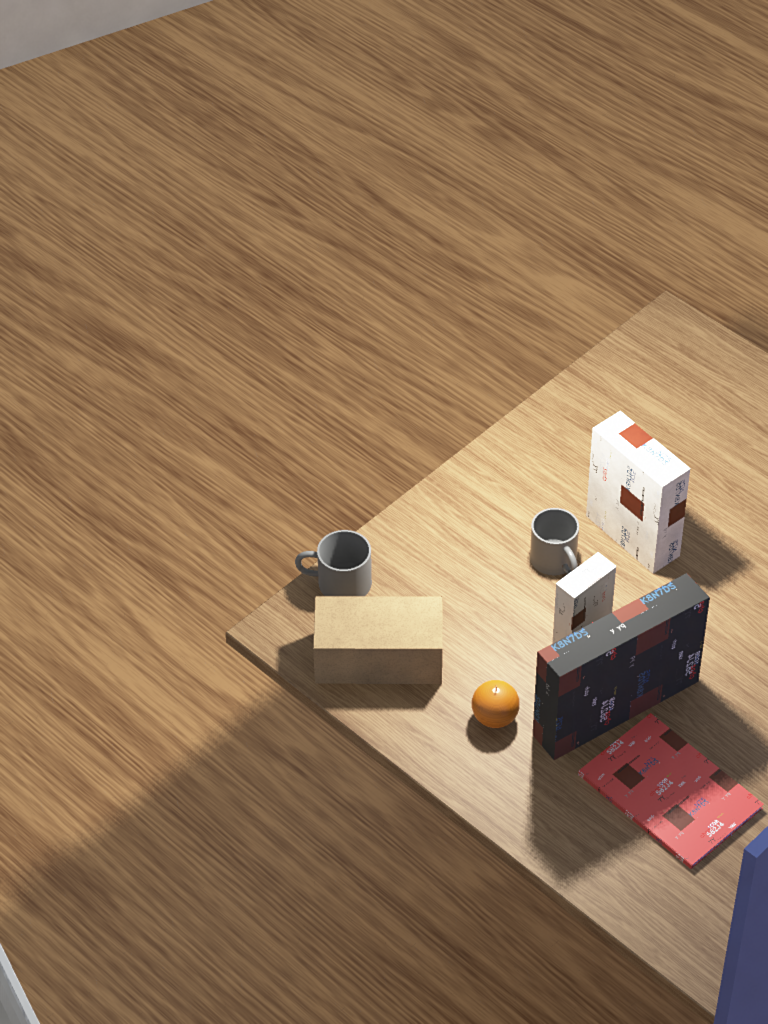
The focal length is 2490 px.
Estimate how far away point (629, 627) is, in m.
3.650
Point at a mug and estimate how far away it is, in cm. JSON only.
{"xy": [554, 541], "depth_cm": 402.7}
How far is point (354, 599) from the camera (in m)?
3.843
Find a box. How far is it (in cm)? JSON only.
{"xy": [619, 666], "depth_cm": 366.9}
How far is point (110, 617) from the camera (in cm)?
483.3
